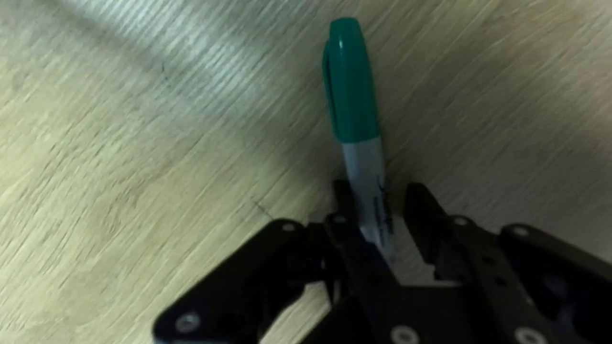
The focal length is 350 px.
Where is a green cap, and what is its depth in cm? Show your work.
Pixel: (347, 73)
Edges: (337, 19), (359, 141)
Apparent span = sqrt((359 - 337)**2 + (141 - 19)**2) = 124 px
True span ~ 5.2 cm
Distance from the camera = focal length * true span / apparent span = 350 * 5.2 / 124 = 14.7 cm
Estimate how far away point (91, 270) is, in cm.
18.4
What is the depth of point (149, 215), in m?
0.18
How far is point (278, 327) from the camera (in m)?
0.19
